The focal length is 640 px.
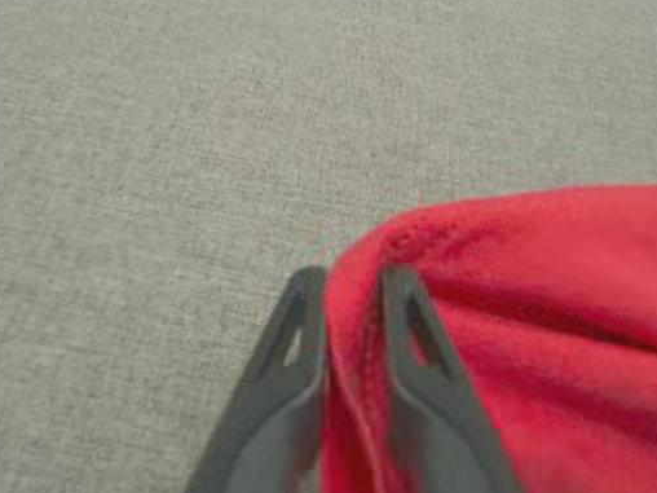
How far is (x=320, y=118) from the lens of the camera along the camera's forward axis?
0.191m

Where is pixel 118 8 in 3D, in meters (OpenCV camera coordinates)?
(-0.072, -0.083, 0.218)

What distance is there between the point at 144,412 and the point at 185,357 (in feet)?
0.047

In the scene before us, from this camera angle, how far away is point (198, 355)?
0.136m

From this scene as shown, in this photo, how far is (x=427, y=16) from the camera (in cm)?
24.3

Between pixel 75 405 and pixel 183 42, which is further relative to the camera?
pixel 183 42

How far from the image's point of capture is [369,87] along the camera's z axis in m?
0.205

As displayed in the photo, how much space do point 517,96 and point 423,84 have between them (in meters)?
0.033

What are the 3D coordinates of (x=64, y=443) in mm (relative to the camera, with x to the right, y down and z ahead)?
(-51, 38, 121)

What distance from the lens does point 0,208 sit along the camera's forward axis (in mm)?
154

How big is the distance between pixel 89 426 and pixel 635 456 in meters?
0.111

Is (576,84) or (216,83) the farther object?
(576,84)

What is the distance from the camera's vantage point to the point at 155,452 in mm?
122

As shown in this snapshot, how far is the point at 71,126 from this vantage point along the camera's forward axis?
176mm

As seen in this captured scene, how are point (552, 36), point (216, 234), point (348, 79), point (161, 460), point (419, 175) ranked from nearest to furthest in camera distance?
point (161, 460)
point (216, 234)
point (419, 175)
point (348, 79)
point (552, 36)

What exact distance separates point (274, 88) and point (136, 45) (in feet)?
0.158

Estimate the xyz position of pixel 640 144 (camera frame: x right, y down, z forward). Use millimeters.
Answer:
(103, -34, 204)

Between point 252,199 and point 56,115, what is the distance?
63mm

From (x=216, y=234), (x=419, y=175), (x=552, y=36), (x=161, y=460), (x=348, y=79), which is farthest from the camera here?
(x=552, y=36)

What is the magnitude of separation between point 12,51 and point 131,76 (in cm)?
3.9

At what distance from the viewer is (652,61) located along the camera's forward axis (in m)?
0.243

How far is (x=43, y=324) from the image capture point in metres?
0.136
